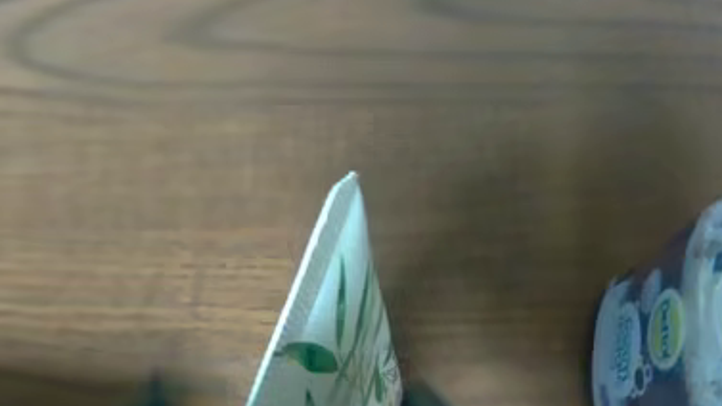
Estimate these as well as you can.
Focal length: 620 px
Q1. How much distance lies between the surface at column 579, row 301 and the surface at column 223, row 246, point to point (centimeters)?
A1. 16.0

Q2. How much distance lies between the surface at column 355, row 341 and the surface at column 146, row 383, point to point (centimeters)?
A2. 21.1

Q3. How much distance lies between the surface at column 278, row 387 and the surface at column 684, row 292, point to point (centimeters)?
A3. 15.1

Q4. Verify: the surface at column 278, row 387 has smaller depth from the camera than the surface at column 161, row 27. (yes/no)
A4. yes

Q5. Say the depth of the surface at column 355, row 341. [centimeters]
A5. 9.1

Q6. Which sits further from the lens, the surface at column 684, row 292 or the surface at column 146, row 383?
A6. surface at column 146, row 383

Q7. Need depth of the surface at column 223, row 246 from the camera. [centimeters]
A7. 29.2

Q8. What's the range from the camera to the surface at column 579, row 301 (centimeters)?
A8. 27.9

